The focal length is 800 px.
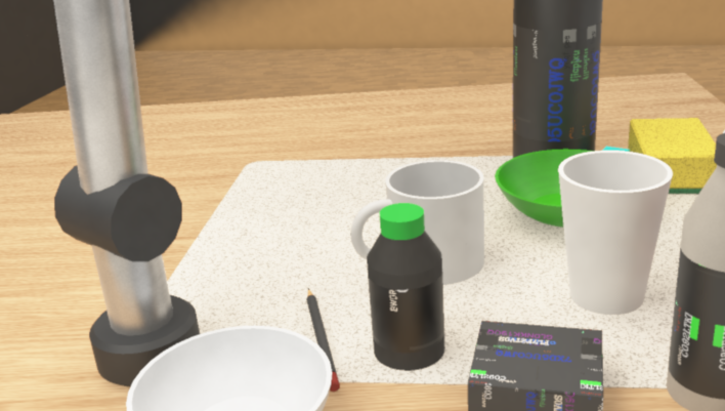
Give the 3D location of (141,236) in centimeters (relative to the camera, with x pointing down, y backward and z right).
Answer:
(2.0, -52.2, -14.4)

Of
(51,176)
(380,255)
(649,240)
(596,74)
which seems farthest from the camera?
(51,176)

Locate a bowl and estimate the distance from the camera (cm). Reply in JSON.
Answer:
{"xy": [231, 389], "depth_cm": 53.9}

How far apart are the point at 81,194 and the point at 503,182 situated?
1.317ft

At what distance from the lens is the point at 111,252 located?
528 millimetres

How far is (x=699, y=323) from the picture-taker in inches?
18.56

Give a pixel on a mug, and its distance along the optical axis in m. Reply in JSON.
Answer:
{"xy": [441, 214], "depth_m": 0.630}

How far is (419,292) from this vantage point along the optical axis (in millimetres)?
531

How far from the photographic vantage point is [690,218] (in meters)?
0.46

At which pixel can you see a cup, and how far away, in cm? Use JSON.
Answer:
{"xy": [611, 227], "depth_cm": 56.1}

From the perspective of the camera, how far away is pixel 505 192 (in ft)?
2.38

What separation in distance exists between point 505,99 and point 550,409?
2.189ft

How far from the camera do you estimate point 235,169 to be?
0.93 m

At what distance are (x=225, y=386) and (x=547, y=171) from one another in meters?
0.41

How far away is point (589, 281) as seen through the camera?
0.59m

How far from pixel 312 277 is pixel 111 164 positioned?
23.0cm

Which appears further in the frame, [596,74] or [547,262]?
[596,74]

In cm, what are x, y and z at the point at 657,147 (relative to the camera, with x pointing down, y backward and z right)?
(-5.8, -78.7, 29.1)

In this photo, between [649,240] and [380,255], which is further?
[649,240]

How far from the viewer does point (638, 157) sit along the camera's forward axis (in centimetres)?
60.4
